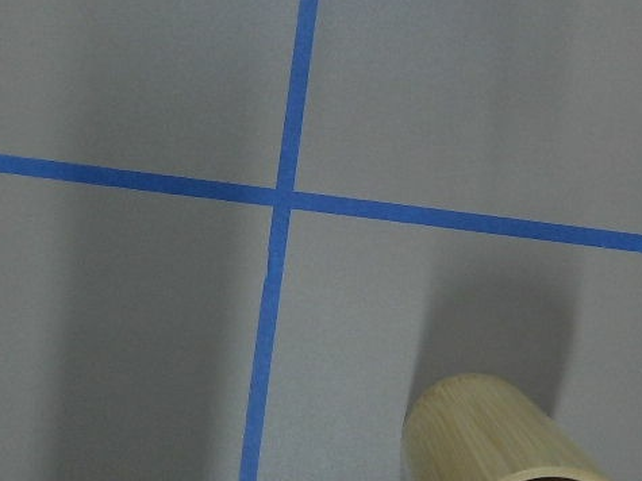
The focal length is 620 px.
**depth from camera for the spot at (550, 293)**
34.8 cm or so.

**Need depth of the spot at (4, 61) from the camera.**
Its depth is about 34.7 cm.

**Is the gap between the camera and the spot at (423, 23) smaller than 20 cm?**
no

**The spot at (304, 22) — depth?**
34.1 cm or so.

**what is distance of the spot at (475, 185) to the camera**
That's 34.5 cm.

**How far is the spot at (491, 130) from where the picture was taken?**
Close to 34.2 cm.

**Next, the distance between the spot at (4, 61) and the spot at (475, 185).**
roughly 26.8 cm

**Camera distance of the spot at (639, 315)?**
The camera is 34.8 cm from the spot at (639, 315).

